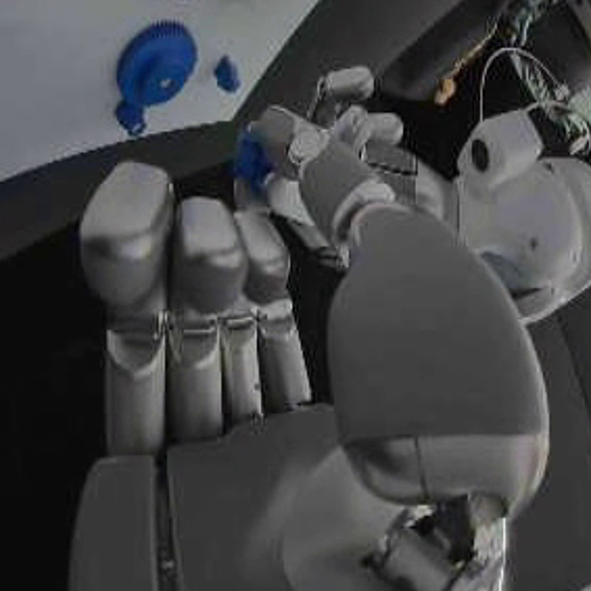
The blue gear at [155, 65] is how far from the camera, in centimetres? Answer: Maybe 14.0 centimetres.
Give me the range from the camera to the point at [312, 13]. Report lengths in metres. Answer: It's about 0.232 metres away.
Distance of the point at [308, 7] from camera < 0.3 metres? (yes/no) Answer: yes
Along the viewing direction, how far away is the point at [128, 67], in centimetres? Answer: Looks like 13.3 centimetres.
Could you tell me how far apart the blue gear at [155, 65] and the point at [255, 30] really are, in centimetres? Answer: About 10.5 centimetres, straight-line.
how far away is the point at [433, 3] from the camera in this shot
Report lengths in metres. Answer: Around 0.348 metres.
